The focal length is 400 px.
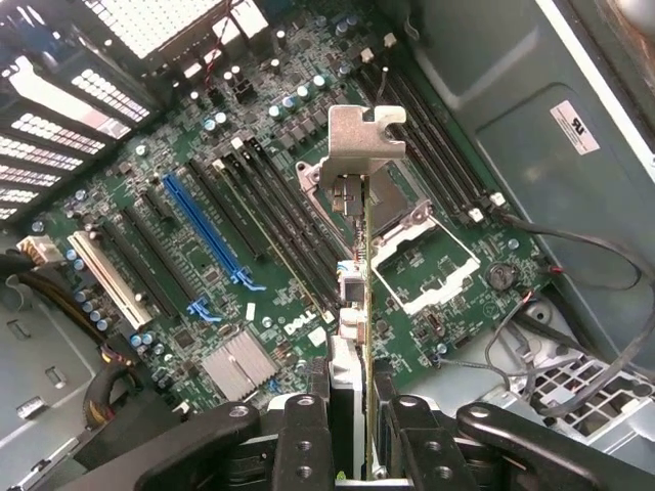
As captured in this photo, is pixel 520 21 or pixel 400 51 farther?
pixel 400 51

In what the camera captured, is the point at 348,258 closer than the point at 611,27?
No

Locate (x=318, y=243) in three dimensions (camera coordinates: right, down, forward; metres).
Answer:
(-0.006, -0.005, 0.314)

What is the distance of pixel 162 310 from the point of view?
0.307 metres

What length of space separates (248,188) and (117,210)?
0.104m

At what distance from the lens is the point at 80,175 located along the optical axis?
309 millimetres

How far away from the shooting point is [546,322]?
0.341 meters

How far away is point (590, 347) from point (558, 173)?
18.2 centimetres

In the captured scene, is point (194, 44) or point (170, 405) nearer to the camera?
point (194, 44)

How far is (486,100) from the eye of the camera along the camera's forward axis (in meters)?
0.266

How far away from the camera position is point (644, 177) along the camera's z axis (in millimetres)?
179

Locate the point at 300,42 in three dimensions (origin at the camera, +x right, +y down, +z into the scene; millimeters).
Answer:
(-20, -160, 308)

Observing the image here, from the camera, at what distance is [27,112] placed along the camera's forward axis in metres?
0.213

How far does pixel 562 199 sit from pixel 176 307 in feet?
0.944

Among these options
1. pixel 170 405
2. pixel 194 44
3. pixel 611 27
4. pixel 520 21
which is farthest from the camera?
pixel 170 405

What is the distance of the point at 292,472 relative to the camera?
0.075 m

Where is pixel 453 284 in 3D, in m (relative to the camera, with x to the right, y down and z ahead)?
(0.085, 0.023, 0.269)

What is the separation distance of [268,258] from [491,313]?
7.25 inches

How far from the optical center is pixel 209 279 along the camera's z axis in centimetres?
31.5

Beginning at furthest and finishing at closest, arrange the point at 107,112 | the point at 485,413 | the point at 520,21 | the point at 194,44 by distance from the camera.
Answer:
1. the point at 194,44
2. the point at 107,112
3. the point at 520,21
4. the point at 485,413

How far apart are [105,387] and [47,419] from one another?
0.109 ft

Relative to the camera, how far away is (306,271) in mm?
316

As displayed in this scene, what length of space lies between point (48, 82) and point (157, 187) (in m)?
0.113
